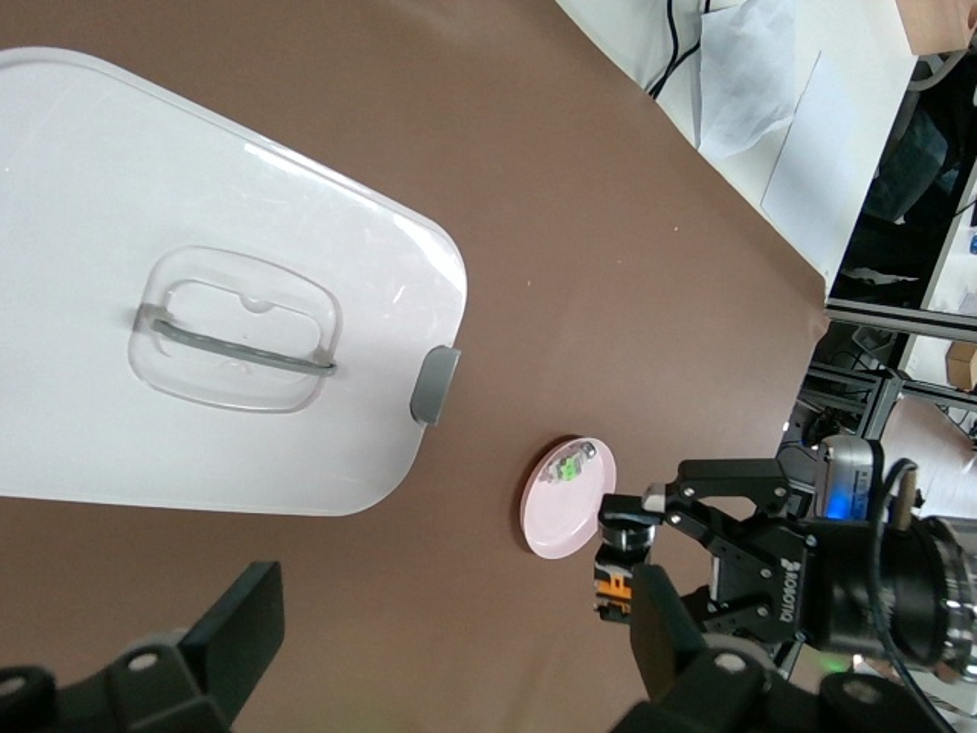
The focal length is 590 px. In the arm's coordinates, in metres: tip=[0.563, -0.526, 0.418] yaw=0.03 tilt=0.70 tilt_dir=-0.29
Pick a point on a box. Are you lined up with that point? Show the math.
Box: pixel (92, 168)
Spot straight below the gripper: (204, 381)
Error right in the image ≈ -0.036 m
Error up in the image ≈ 0.124 m
Image right, in the arm's axes = (cos(yaw), sin(yaw)) = (cos(0.03), sin(0.03)) = (1.000, 0.030)
Image up, in the arm's axes = (-sin(yaw), cos(yaw)) = (-0.030, 1.000)
Move = error right × image right + error up × image up = -0.036 × (1.000, 0.030) + 0.124 × (-0.030, 1.000) = (-0.040, 0.123) m
New position = tip + move = (0.563, -0.526) + (-0.040, 0.123) = (0.523, -0.403) m
Length of the move = √((-0.040)² + 0.123²) = 0.129 m
Lined up (within 0.02 m)? 0.129 ≥ 0.02, so no
